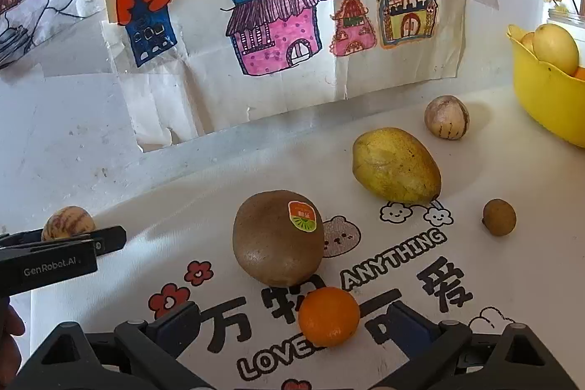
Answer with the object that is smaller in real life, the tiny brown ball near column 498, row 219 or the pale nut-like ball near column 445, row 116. The tiny brown ball.
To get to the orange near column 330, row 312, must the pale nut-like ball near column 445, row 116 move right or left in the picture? Left.
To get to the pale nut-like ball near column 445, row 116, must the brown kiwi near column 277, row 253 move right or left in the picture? Right.
